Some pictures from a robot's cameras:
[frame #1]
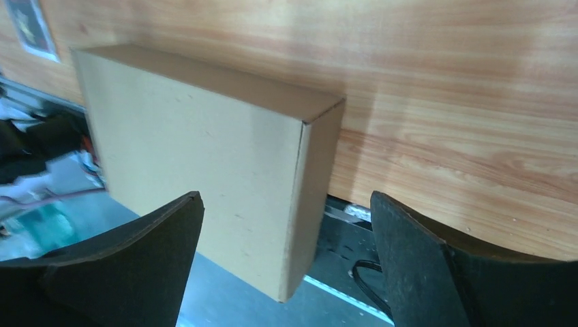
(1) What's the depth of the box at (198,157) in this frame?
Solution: 0.242 m
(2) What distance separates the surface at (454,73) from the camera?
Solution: 0.176 m
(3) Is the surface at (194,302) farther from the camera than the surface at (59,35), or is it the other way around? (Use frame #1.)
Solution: the surface at (194,302)
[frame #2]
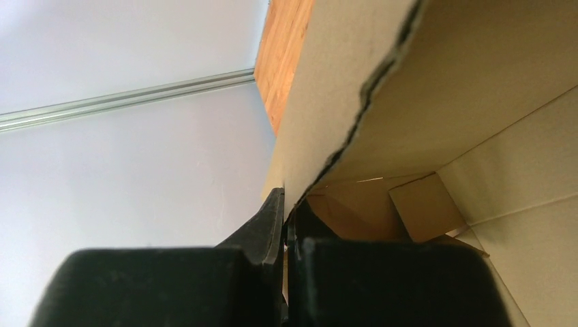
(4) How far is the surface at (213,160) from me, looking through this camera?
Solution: 0.795 m
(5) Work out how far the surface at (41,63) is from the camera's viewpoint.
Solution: 0.585 m
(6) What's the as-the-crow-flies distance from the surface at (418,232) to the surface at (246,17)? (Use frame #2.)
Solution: 0.573 m
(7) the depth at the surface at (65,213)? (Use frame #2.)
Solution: 0.688 m
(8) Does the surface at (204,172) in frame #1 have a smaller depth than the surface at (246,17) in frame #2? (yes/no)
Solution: yes
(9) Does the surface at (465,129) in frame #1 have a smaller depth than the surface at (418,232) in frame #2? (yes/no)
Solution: yes
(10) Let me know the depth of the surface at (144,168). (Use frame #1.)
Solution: 0.295 m
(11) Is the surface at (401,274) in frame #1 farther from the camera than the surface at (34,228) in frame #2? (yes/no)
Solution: no
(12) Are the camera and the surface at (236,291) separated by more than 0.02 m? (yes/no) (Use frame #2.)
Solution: yes
